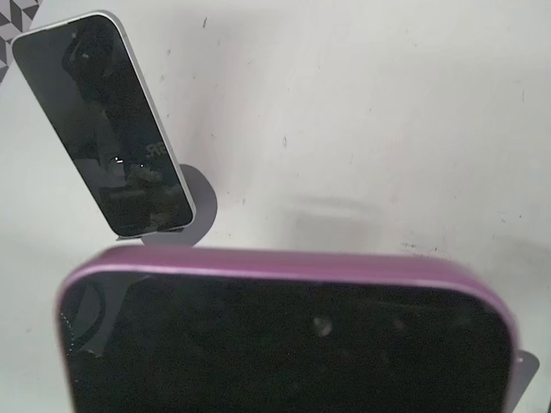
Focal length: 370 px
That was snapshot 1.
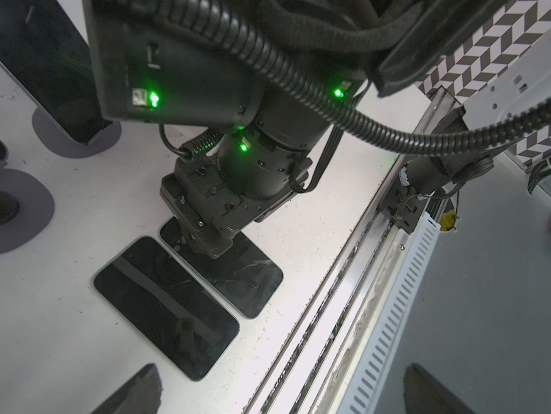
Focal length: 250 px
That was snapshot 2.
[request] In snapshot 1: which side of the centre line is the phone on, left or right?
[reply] left
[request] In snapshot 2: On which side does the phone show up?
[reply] left
